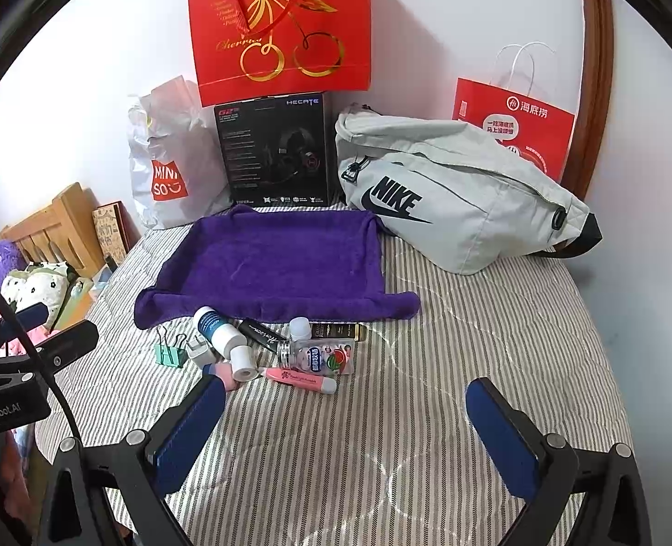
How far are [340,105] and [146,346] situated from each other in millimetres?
541

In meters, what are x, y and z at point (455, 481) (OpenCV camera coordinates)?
(0.111, 0.193, 0.193)

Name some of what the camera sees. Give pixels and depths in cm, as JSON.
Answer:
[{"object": "pink slim tube", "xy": [301, 379], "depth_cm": 28.1}, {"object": "silver cap", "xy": [284, 355], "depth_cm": 27.9}]

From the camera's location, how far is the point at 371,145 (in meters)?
0.431

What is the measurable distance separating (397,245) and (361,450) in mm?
324

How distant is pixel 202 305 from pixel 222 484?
0.733 feet

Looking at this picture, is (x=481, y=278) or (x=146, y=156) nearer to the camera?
(x=481, y=278)

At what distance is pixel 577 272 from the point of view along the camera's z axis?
1.391 ft

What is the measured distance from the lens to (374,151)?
17.78 inches

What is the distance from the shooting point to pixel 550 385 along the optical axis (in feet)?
0.831

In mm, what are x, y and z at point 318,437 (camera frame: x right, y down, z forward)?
(-18, 158, 240)

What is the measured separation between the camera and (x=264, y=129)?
0.459 metres

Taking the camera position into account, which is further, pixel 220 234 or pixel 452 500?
pixel 220 234

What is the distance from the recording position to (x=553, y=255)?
39.8 cm

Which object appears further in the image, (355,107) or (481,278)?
(355,107)

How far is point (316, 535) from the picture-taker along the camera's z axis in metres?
0.166

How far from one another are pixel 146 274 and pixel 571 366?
0.707 metres

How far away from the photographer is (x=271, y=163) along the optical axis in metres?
0.509
